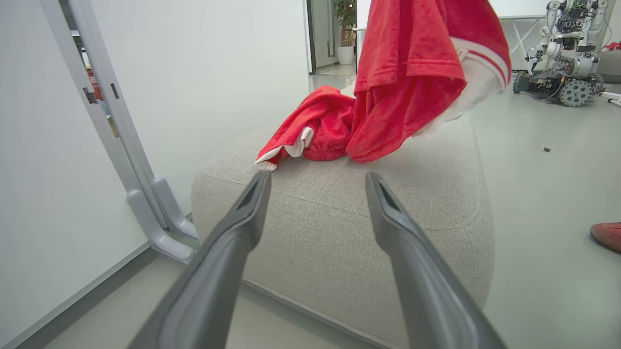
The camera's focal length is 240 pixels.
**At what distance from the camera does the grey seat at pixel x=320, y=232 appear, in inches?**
approximately 13.4 in

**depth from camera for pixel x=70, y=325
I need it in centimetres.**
approximately 51.6 cm

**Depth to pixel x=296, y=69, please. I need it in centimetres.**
approximately 123.2 cm

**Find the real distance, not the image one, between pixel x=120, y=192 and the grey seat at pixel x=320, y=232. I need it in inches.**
approximately 21.7 in

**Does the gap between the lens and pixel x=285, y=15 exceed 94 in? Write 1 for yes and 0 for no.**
0

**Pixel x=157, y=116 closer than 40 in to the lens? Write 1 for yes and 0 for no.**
1

